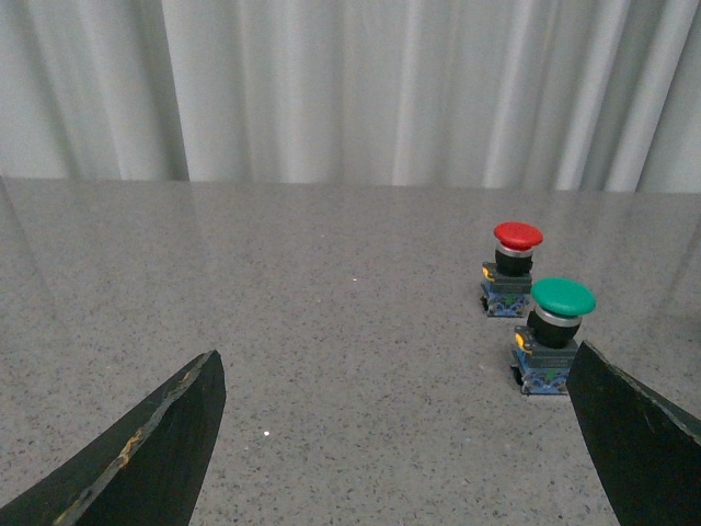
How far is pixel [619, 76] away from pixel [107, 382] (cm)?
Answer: Roughly 71.7cm
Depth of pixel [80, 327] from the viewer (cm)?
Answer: Roughly 35.5cm
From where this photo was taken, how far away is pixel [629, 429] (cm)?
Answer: Roughly 8.0cm
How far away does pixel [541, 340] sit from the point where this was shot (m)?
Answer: Roughly 0.279m
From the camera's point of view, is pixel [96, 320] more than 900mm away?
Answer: Nope
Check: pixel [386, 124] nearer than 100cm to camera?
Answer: Yep
